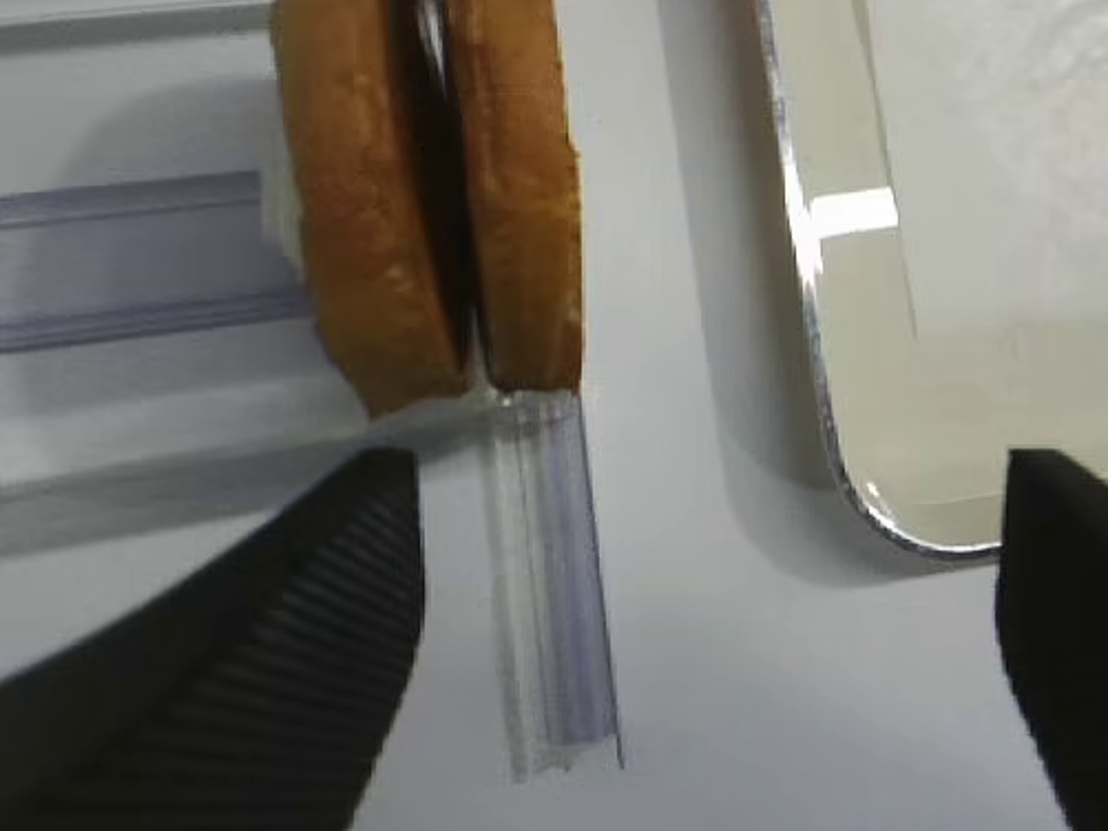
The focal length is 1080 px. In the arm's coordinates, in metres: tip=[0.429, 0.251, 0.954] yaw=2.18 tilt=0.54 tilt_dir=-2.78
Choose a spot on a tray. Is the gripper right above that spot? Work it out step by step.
Tray: pixel (830, 219)
Where the gripper would land: (624, 478)
Error right in the picture ≈ 0.052 m
Error up in the picture ≈ 0.064 m
Picture right, in the arm's axes = (cos(yaw), sin(yaw)) = (cos(2.18), sin(2.18)) = (-0.572, 0.820)
Picture up, in the arm's axes = (-sin(yaw), cos(yaw)) = (-0.820, -0.572)
Move = error right · picture right + error up · picture up = 0.052 · (-0.572, 0.820) + 0.064 · (-0.820, -0.572) = (-0.082, 0.006) m
New position = tip + move = (0.429, 0.251) + (-0.082, 0.006) = (0.347, 0.257) m
Length of the move = √((-0.082)² + 0.006²) = 0.082 m
Lined up (within 0.02 m)? 0.082 ≥ 0.02, so no
